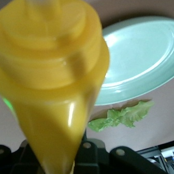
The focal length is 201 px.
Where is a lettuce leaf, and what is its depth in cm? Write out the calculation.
Position in the image: (120, 117)
Edges: (88, 127), (149, 111)
Span in the image = √((149 - 88)² + (127 - 111)²) = 63 px
True span ≈ 15.5 cm
Depth = focal length × true span / span in the image = 201 × 15.5 / 63 = 49.5 cm
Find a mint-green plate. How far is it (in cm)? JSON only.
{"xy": [148, 60], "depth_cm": 31.4}
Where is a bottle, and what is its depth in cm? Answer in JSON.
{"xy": [49, 88], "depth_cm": 6.9}
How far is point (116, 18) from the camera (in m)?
0.229
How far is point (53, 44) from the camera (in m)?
0.065
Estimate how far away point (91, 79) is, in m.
0.076
